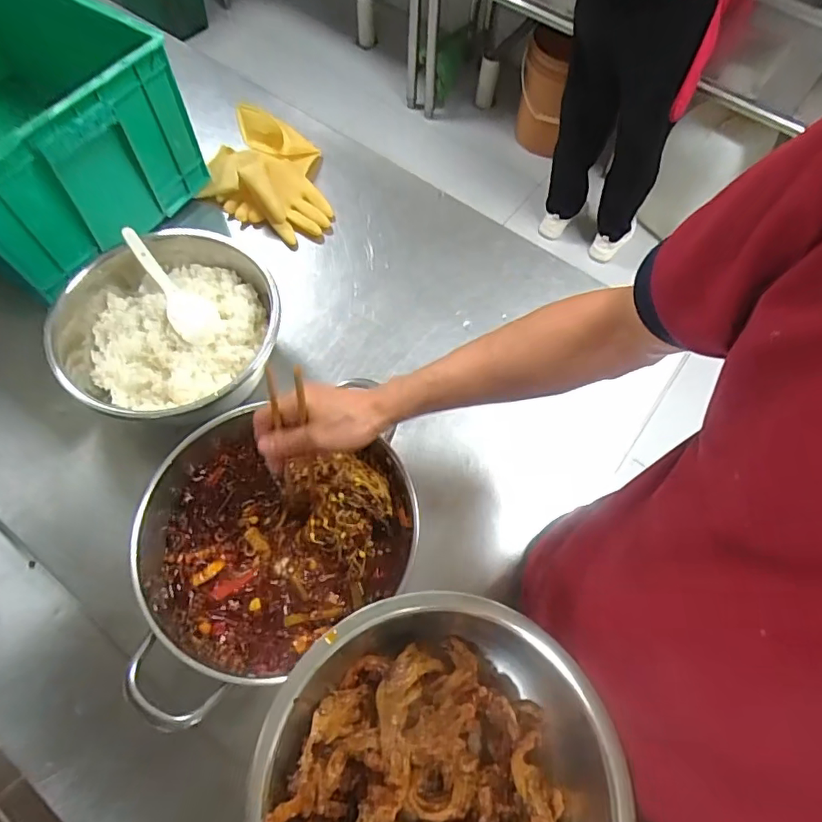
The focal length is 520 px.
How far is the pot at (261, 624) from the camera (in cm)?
58.3
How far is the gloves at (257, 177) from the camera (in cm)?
85.1
